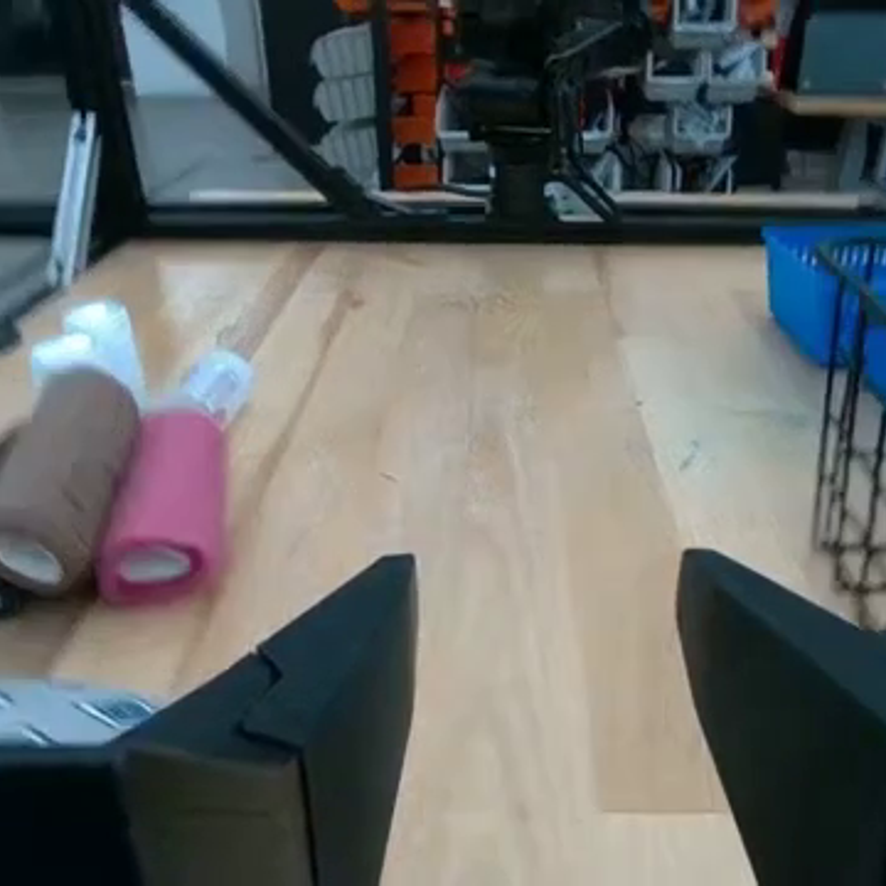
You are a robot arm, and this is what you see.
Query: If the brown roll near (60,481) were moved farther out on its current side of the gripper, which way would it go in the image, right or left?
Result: Left.
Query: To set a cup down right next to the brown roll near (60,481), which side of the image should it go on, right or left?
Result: Left.
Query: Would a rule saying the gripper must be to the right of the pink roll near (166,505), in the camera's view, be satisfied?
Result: Yes.
